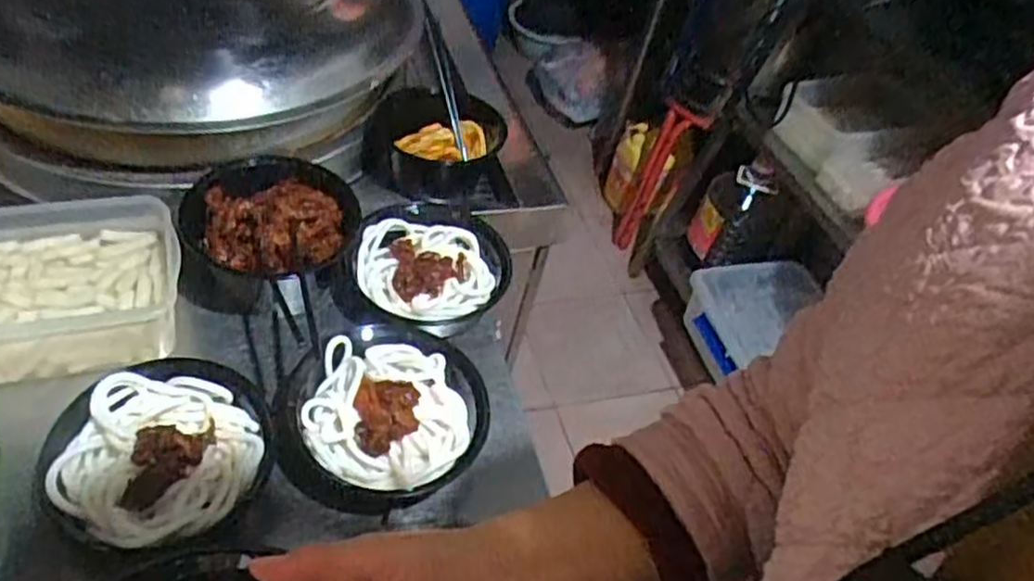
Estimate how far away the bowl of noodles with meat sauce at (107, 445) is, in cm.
59.2
